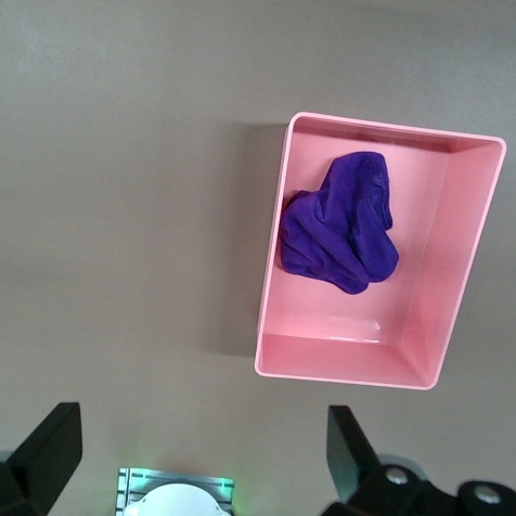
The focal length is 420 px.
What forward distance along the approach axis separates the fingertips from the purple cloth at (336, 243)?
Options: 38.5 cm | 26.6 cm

38.5 cm

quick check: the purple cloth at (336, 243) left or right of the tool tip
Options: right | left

right

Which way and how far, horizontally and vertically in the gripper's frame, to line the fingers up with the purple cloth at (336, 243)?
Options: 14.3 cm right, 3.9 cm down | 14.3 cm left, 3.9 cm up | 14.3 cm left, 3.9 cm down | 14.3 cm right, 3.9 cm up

14.3 cm right, 3.9 cm up

